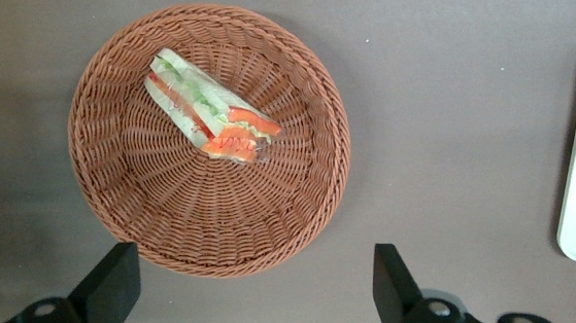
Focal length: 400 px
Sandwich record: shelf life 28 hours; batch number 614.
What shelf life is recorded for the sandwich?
28 hours

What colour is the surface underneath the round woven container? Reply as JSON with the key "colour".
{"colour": "grey"}

Which way should I jog the tool to line it up with the sandwich at pixel (210, 116), left or right?
Left.

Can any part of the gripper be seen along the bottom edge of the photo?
Yes, two black gripper fingers show at the bottom edge.

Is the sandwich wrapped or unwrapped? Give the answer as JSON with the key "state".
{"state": "wrapped"}

